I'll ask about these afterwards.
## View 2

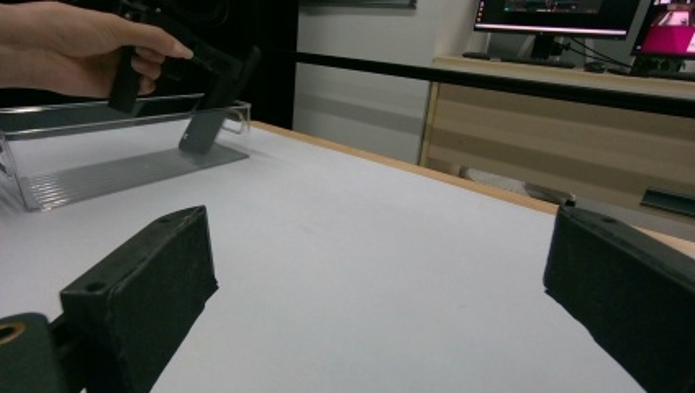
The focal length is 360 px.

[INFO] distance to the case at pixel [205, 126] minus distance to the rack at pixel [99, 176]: 7.5 cm.
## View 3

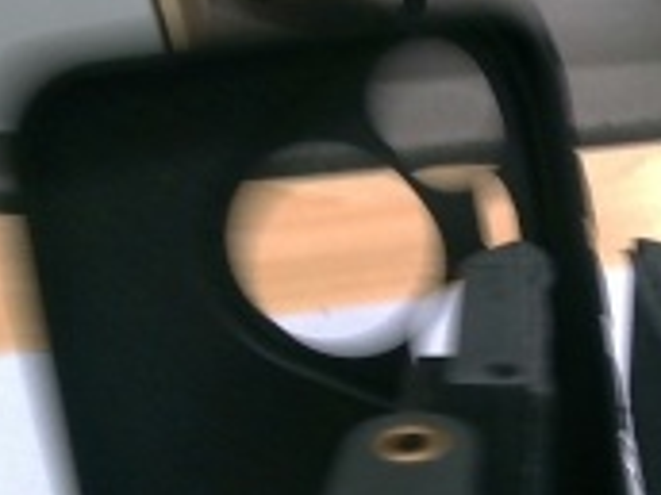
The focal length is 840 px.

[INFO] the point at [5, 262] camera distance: 32.7 cm.
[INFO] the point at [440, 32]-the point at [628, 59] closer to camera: The point at [440, 32].
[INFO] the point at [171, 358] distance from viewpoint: 14.2 cm.
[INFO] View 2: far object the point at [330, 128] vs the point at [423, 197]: The point at [330, 128].
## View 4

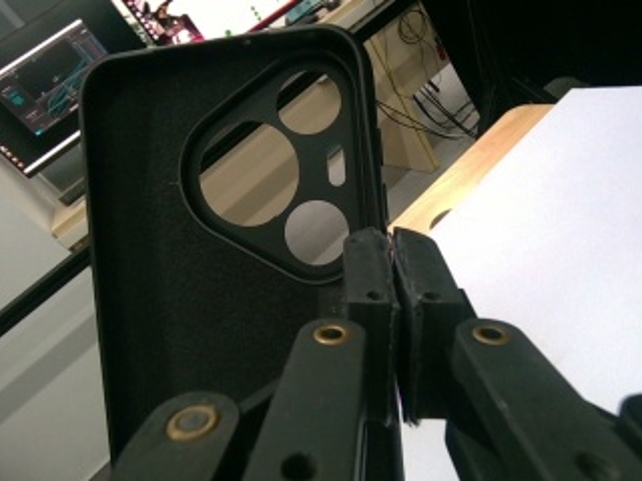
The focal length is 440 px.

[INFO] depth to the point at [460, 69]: 142.0 cm.
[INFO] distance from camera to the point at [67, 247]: 126.1 cm.
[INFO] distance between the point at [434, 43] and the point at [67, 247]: 147.4 cm.
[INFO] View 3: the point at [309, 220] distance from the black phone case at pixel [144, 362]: 18.9 cm.
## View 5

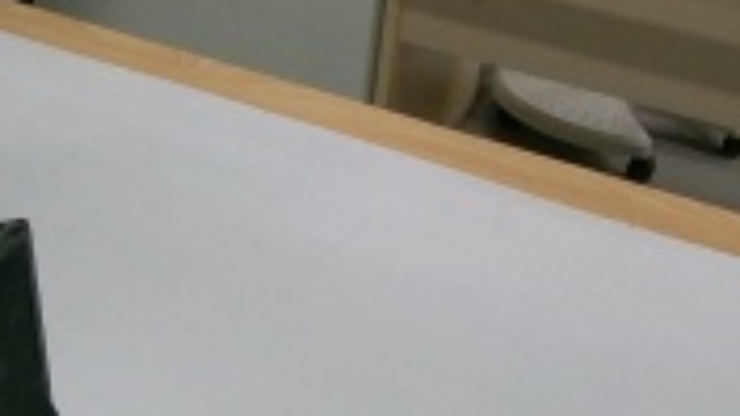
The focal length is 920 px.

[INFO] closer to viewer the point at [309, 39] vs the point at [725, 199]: The point at [309, 39].
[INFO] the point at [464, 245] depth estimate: 40.2 cm.
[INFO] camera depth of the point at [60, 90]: 50.2 cm.
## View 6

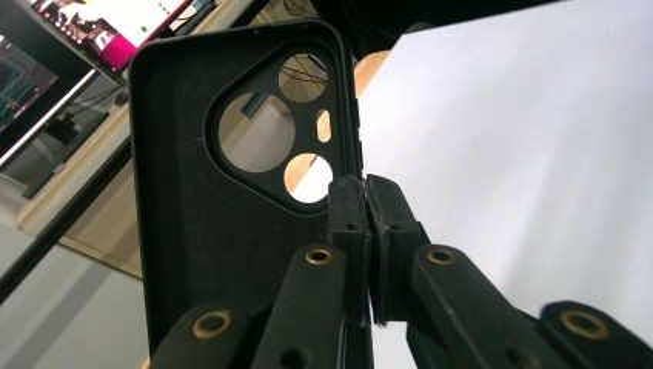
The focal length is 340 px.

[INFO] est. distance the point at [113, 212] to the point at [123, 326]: 45.8 cm.
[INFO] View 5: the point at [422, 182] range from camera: 45.3 cm.
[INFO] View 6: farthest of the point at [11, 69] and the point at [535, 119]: The point at [11, 69].
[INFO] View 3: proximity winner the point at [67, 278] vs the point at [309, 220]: The point at [67, 278].
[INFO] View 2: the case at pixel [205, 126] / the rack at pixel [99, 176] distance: 12.7 cm.
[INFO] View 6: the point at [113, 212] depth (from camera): 125.9 cm.
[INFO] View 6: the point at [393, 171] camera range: 38.1 cm.
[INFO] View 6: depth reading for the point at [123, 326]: 131.0 cm.
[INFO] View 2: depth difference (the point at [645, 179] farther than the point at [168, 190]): 79.9 cm.
